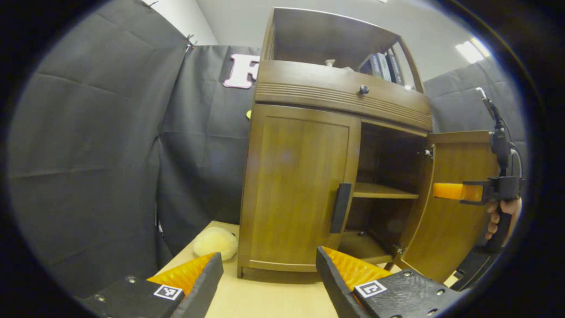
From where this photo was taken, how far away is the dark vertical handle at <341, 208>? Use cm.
Looks like 41 cm.
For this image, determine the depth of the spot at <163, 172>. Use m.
0.93 m or so.
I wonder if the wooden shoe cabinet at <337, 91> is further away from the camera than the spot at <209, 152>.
No
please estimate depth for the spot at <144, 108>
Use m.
It's roughly 0.73 m from the lens.
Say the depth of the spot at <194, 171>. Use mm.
979 mm or so.
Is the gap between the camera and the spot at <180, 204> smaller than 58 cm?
No
